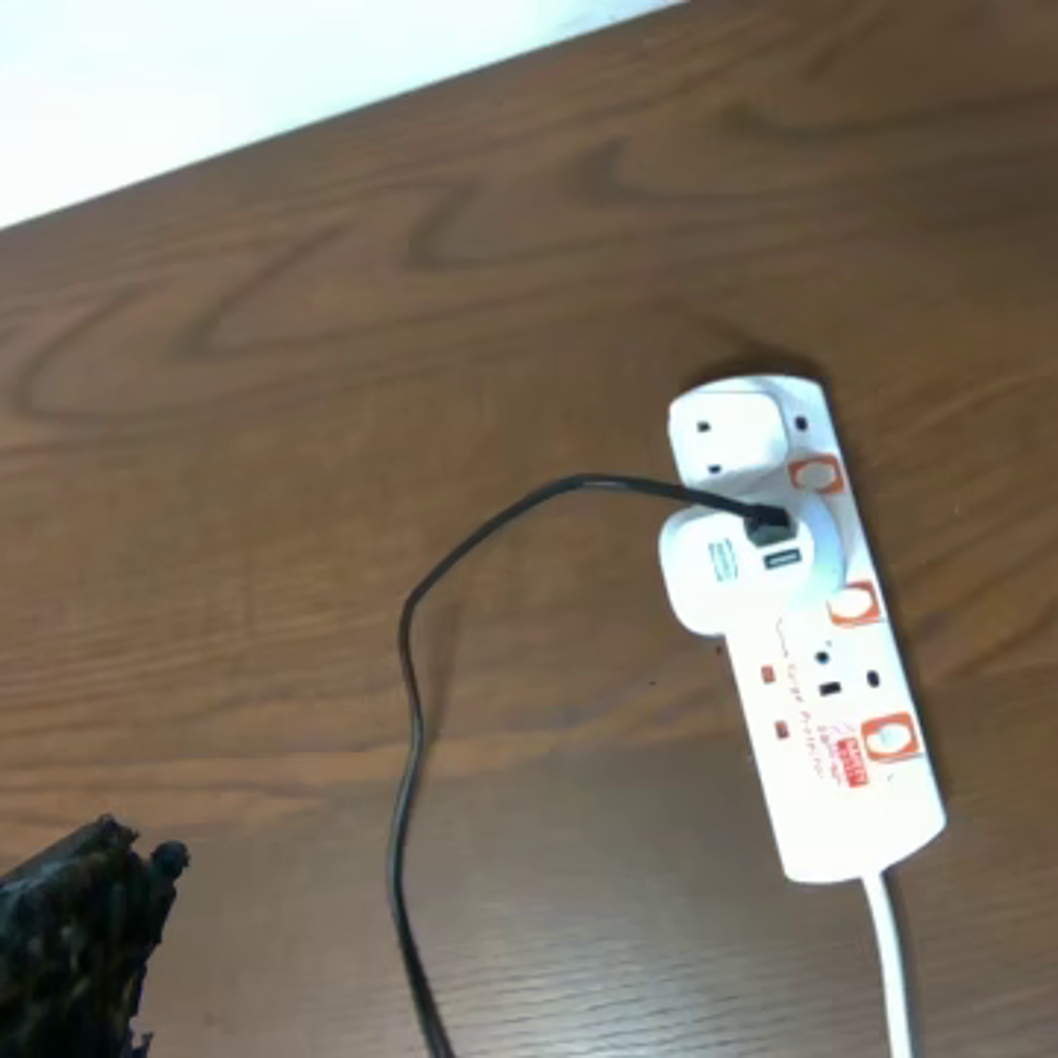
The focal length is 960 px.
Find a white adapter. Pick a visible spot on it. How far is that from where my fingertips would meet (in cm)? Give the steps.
Where the fingertips would meet: pixel (585, 874), depth ≈ 9.5 cm
White adapter: pixel (777, 589), depth ≈ 36.0 cm
Ahead = object depth - fingertip depth = 36.0 - 9.5 = 26.5 cm
Right of the fingertips ≈ 7.2 cm
Down from the fingertips ≈ -1.0 cm
Distance = √(ahead² + right² + down²) = √(26.5² + 7.2² + (-1.0)²) = 27.5 cm
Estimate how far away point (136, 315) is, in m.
0.520
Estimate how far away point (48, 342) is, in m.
0.530
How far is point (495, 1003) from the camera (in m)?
0.412
